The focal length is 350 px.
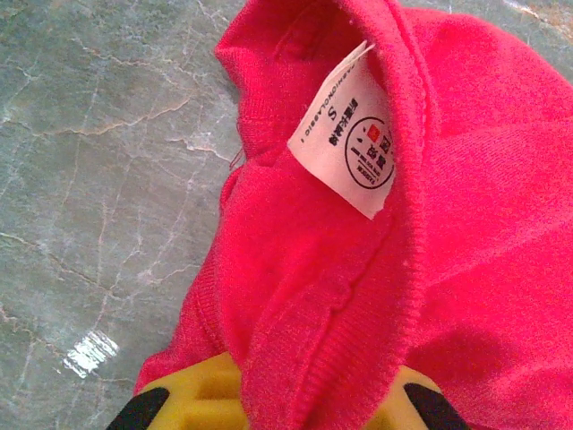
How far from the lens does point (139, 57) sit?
0.377ft

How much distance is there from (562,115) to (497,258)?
45 millimetres

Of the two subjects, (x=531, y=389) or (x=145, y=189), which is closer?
(x=531, y=389)

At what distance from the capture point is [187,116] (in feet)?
0.37

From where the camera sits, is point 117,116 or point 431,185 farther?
point 117,116

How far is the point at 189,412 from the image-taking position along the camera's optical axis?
58 mm

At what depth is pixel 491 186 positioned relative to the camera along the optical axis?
73mm

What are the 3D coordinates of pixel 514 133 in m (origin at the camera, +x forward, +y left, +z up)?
(0.078, -0.052, 0.018)

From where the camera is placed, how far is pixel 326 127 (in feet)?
0.26

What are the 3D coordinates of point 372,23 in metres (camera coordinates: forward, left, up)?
(0.073, -0.019, 0.040)

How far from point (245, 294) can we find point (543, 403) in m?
0.07

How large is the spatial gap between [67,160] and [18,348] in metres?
0.06

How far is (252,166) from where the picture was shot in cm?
9.8

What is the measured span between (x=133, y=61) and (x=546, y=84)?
0.12 meters

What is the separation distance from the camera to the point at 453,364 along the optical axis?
78 millimetres

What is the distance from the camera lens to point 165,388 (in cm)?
6.5
